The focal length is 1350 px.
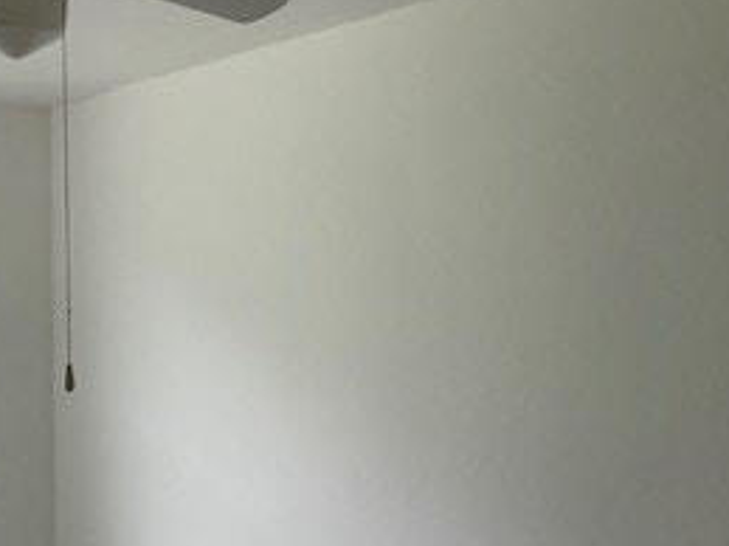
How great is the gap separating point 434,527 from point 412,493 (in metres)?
0.11

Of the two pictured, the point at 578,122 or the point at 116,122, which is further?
the point at 116,122

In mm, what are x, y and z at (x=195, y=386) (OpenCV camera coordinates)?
(-513, 345, 4055)

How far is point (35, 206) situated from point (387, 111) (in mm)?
1928

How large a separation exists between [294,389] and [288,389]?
0.08 ft

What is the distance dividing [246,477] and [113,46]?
1.25m

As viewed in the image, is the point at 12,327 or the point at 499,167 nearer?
the point at 499,167

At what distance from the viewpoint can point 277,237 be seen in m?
3.71

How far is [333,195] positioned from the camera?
11.5 ft

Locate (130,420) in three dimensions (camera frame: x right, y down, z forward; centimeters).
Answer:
(-77, 49, 439)

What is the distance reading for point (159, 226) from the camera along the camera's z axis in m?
4.23

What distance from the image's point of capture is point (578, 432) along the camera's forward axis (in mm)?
2843

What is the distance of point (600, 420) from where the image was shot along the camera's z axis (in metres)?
2.80

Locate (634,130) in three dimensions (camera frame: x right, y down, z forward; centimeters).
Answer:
(52, -27, 276)

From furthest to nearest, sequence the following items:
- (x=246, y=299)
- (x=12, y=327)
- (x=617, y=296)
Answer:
1. (x=12, y=327)
2. (x=246, y=299)
3. (x=617, y=296)

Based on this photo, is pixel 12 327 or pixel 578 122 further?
pixel 12 327

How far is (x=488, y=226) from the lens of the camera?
121 inches

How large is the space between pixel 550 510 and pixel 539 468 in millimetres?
94

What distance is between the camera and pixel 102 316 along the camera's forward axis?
14.9ft

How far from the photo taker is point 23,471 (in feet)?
15.7

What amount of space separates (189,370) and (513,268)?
140 cm

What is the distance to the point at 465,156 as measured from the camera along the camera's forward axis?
3125mm

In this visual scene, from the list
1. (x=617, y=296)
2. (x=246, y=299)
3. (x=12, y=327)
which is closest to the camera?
(x=617, y=296)
